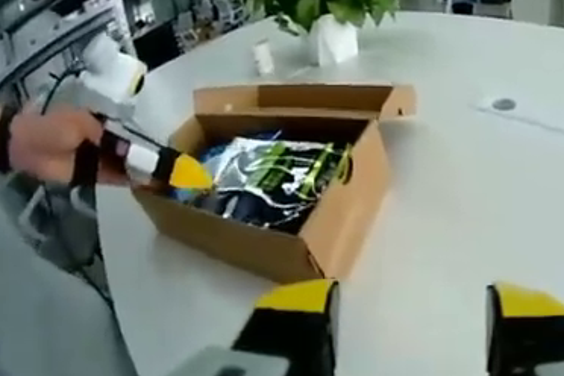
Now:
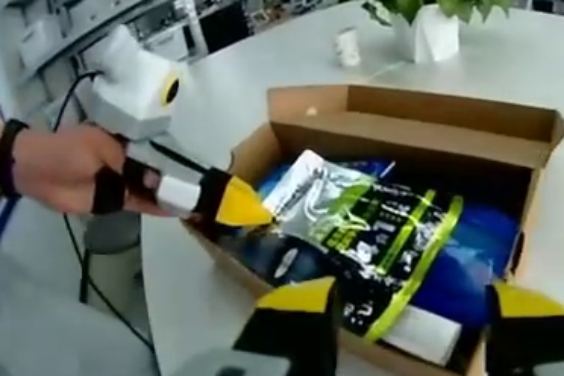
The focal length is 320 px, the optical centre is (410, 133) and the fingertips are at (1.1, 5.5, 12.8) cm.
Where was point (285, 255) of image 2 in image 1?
[228, 203]
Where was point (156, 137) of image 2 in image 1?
[124, 121]
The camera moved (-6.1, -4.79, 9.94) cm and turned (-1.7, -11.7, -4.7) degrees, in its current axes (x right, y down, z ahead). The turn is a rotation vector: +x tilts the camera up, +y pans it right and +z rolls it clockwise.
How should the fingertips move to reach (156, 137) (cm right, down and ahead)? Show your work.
In image 1: (124, 121)
Lens distortion: too large to triangulate
Depth ≈ 21.0 cm
Right of the camera ≈ -21.7 cm
Down from the camera ≈ 0.3 cm
From the fingertips = (right, down, depth) - fingertips = (-21.7, 0.3, 21.0) - (1.1, 5.5, 12.8) = (-22.8, -5.2, 8.2) cm
Would closing now pinch that exact spot? no
